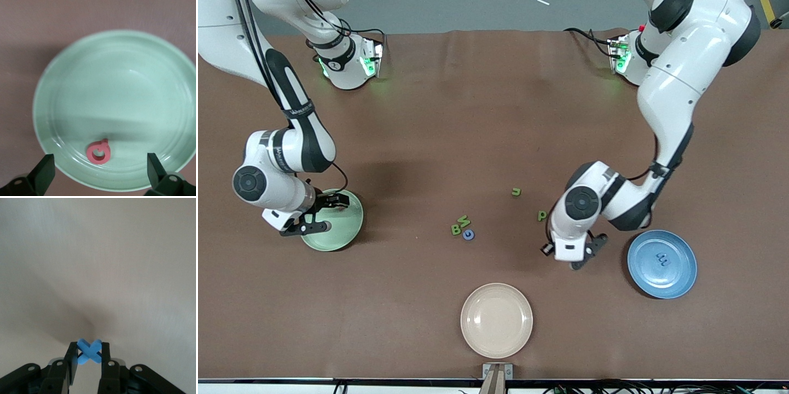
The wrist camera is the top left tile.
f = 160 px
Prompt: whats the distance gripper tips -> the mint green plate near (142, 65)
(in metres)
Response: approx. 0.110 m

Prompt: How far from the tips of my gripper is the small pink letter near (98, 151)? (in metres)
Response: approx. 0.044 m

